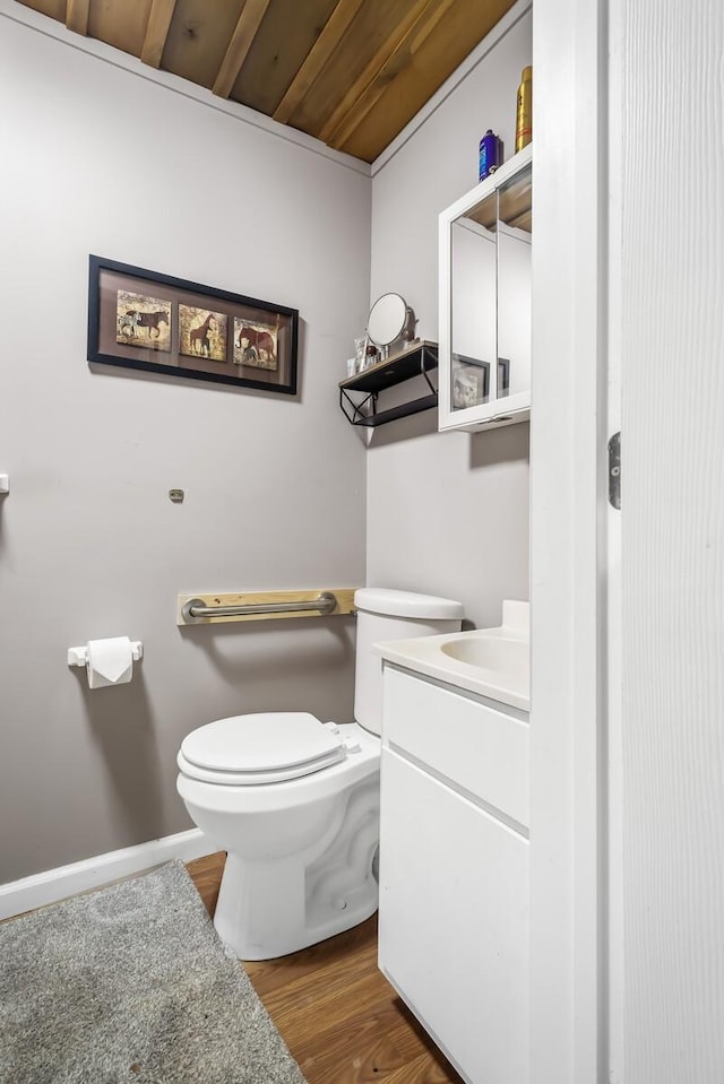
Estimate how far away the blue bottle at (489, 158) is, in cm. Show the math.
Opposite edges: (490, 128), (488, 177)
Actual size ≈ 12.6 cm
Apparent size = √((490 - 488)² + (177 - 128)²) = 49 px
Focal length ≈ 510 px
Distance from the camera = focal length × actual size / apparent size = 510 × 12.6 / 49 = 131.1 cm
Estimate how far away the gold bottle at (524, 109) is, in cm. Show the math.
Opposite edges: (525, 67), (523, 149)
Actual size ≈ 19.4 cm
Apparent size = √((525 - 523)² + (149 - 67)²) = 82 px
Distance from the camera = focal length × actual size / apparent size = 510 × 19.4 / 82 = 120.7 cm
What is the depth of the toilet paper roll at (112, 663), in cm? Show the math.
Opposite edges: (109, 638), (109, 686)
Actual size ≈ 13.5 cm
Apparent size = 686 - 638 = 48 px
Distance from the camera = focal length × actual size / apparent size = 510 × 13.5 / 48 = 143.4 cm
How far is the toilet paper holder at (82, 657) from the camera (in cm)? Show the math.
Opposite edges: (66, 656), (143, 649)
Actual size ≈ 21.9 cm
Apparent size = √((143 - 66)² + (656 - 649)²) = 77 px
Distance from the camera = focal length × actual size / apparent size = 510 × 21.9 / 77 = 145.1 cm
